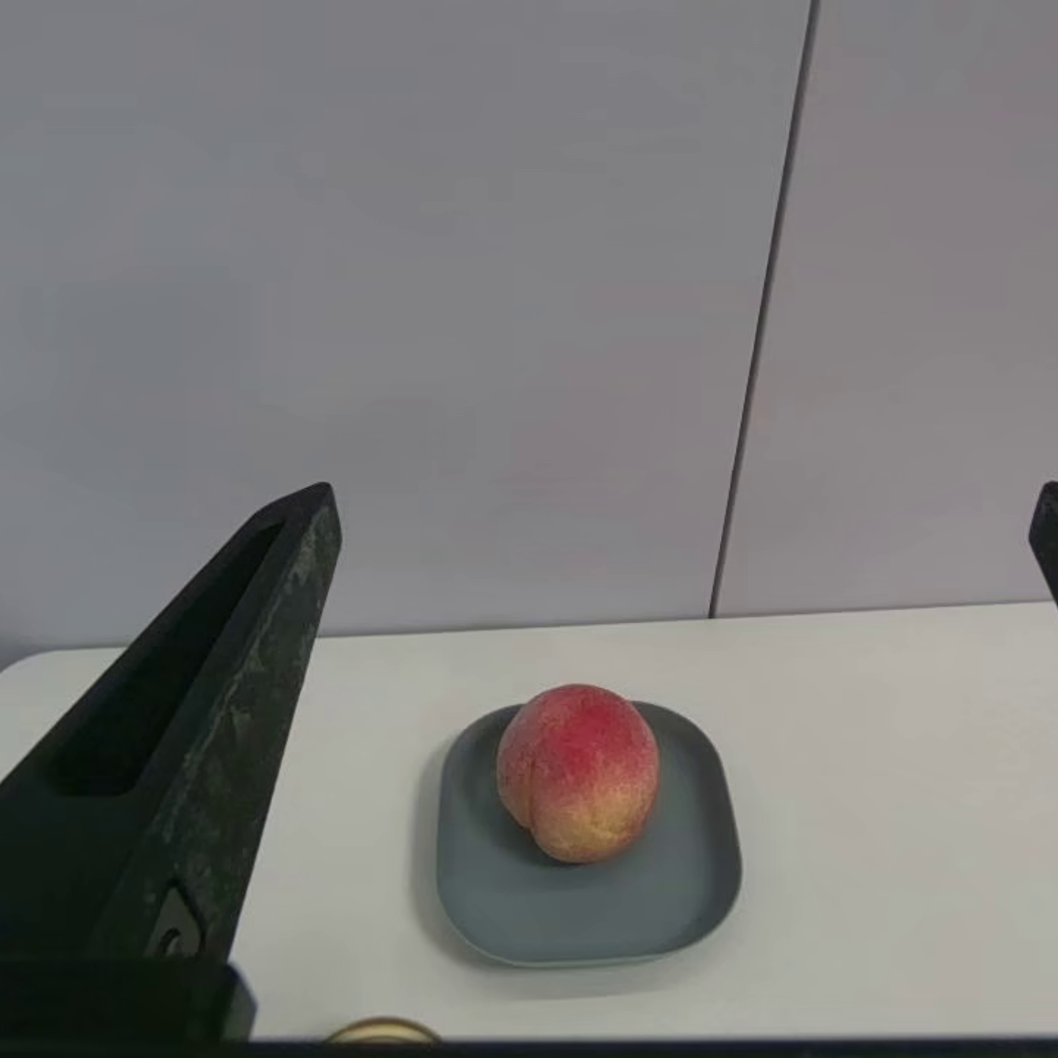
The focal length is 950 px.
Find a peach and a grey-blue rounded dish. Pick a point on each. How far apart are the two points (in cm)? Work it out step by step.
Peach: at (578, 758), depth ≈ 39.9 cm
Grey-blue rounded dish: at (544, 913), depth ≈ 40.9 cm
Gap in the image plane ≈ 7.1 cm
Depth gap = 40.9 - 39.9 = 1.0 cm
Straight-line distance = √(gap in the image plane² + depth gap²) = √(7.1² + 1.0²) = 7.2 cm
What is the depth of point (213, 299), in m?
0.397
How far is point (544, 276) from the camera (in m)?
0.403
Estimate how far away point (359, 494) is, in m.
0.471
